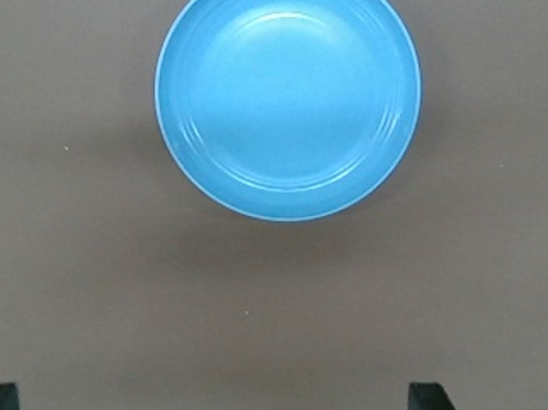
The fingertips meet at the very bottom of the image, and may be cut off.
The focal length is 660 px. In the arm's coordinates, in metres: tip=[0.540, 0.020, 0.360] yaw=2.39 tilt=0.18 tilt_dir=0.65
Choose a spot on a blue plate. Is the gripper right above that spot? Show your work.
Blue plate: at (288, 91)
Spot straight below the gripper: (257, 108)
Error right in the image ≈ 0.024 m
Error up in the image ≈ 0.013 m
Image right, in the arm's axes = (cos(yaw), sin(yaw)) = (cos(2.39), sin(2.39)) = (-0.731, 0.683)
Image up, in the arm's axes = (-sin(yaw), cos(yaw)) = (-0.683, -0.731)
Move = error right * image right + error up * image up = 0.024 * (-0.731, 0.683) + 0.013 * (-0.683, -0.731) = (-0.026, 0.007) m
Target = tip + move = (0.540, 0.020) + (-0.026, 0.007) = (0.514, 0.027) m
Distance to move = sqrt((-0.026)^2 + 0.007^2) = 0.027 m
Lined up (within 0.02 m)? 0.027 >= 0.02, so no
